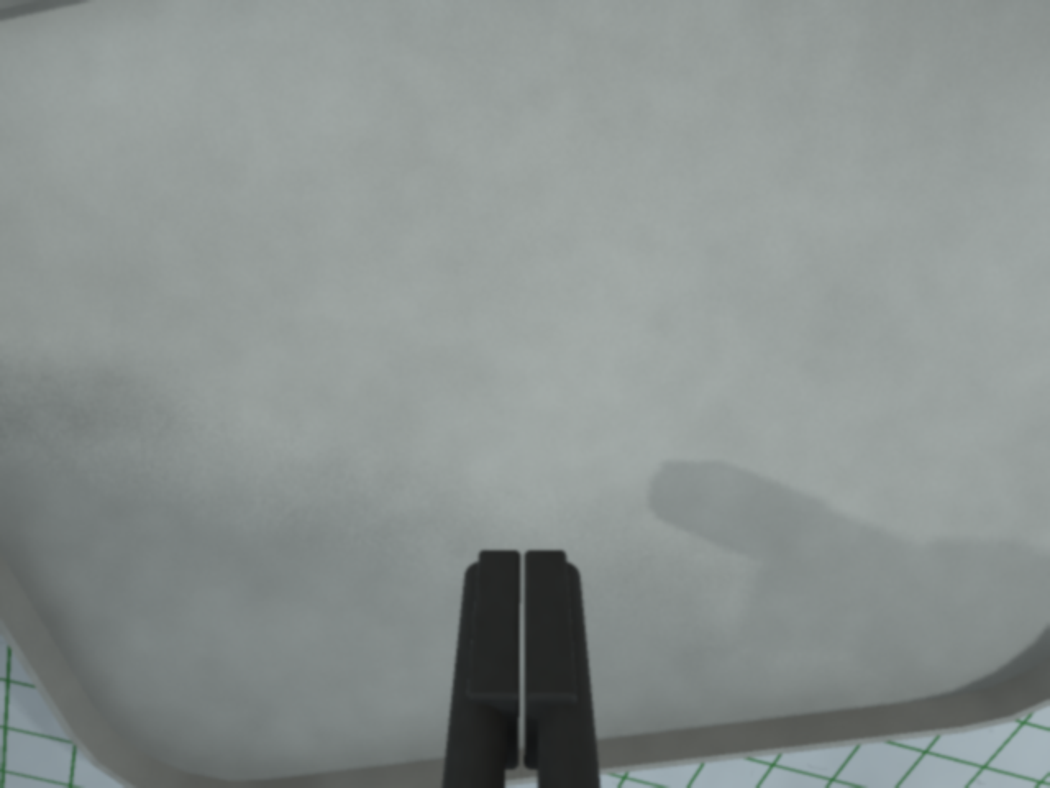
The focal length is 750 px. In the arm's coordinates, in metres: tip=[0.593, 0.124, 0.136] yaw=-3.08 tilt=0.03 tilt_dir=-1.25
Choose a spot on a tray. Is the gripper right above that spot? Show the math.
Tray: at (522, 361)
Going straight down, the gripper lands at: (524, 427)
Gap right in the image ≈ -0.001 m
Gap up in the image ≈ 0.018 m
Image right, in the arm's axes = (cos(yaw), sin(yaw)) = (cos(-3.08), sin(-3.08)) = (-0.998, -0.062)
Image up, in the arm's axes = (-sin(yaw), cos(yaw)) = (0.062, -0.998)
Move = gap right × image right + gap up × image up = -0.001 × (-0.998, -0.062) + 0.018 × (0.062, -0.998) = (0.002, -0.018) m
New position = tip + move = (0.593, 0.124) + (0.002, -0.018) = (0.595, 0.106) m
Length of the move = √(0.002² + (-0.018)²) = 0.018 m
Lined up (within 0.02 m)? 0.018 < 0.02, so yes
